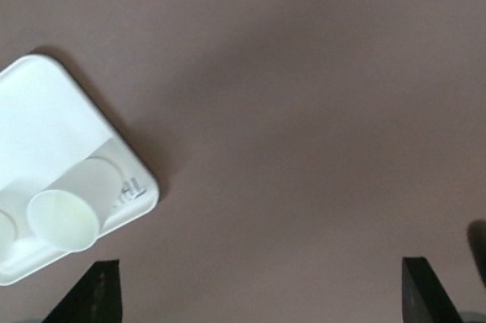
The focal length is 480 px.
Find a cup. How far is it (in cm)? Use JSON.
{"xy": [65, 213], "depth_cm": 47.4}
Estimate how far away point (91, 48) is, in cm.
49.5
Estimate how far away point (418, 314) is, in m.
0.129
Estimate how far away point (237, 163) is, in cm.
52.9
